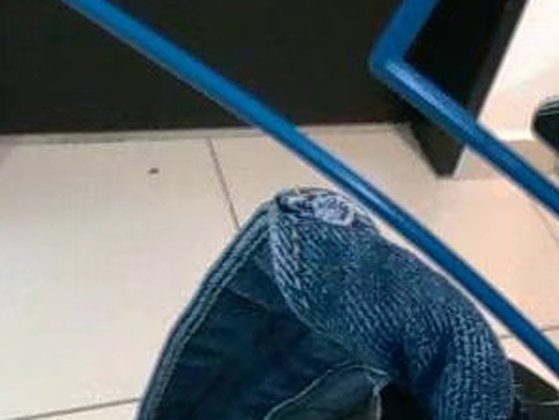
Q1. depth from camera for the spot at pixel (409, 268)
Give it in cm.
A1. Roughly 9.8 cm from the viewpoint.

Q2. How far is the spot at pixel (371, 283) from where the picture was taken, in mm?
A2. I'd estimate 97 mm.

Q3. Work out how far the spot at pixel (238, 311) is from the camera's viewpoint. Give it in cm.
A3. It's 12.3 cm away.

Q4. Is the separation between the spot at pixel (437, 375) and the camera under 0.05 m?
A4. No

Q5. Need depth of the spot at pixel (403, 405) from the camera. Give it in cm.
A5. Close to 8.4 cm.

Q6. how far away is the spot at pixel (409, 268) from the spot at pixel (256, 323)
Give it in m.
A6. Estimated: 0.033 m.

